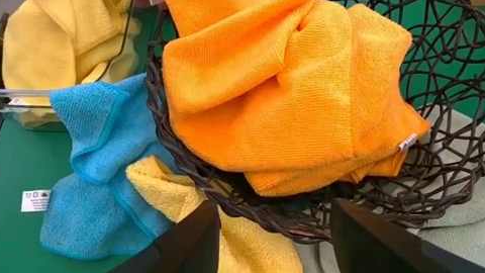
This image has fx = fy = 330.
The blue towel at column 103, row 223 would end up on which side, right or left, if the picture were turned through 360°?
left
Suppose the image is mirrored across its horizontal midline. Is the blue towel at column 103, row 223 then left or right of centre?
left
